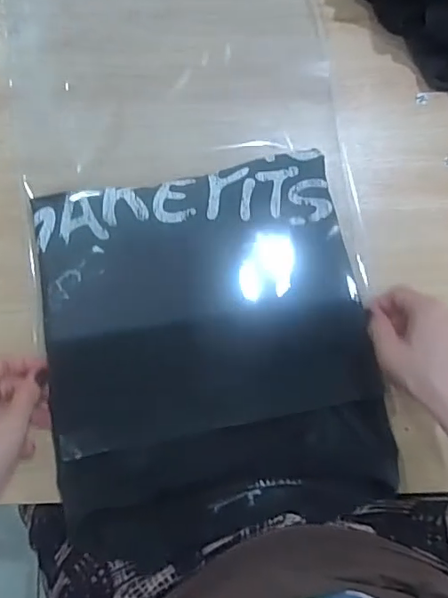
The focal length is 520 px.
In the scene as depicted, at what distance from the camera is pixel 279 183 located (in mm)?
454

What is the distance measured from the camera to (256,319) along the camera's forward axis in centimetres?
44.1

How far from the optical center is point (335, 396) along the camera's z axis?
44.5 centimetres

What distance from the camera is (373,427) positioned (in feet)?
1.48

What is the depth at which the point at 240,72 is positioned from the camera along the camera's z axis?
0.48 meters

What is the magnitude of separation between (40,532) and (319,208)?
0.38 meters

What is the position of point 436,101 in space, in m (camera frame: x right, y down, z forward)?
(0.200, -0.188, 0.487)

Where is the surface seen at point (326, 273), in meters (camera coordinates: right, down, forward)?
(0.087, -0.025, 0.455)

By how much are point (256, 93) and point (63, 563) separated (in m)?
0.45

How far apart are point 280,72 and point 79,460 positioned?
389mm

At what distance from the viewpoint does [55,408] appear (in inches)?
17.29

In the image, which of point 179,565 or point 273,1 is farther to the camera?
point 273,1

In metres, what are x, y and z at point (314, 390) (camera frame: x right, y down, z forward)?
(0.072, 0.071, 0.442)

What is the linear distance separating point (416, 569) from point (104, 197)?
0.37 m

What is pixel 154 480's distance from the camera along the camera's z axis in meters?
0.44

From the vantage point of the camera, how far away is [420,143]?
0.48m

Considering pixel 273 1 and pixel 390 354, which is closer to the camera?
pixel 390 354

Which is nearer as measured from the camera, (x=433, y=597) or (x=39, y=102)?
(x=433, y=597)

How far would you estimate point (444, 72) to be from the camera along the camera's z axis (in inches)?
18.21

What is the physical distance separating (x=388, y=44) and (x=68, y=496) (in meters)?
0.49

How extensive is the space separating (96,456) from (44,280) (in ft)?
0.49
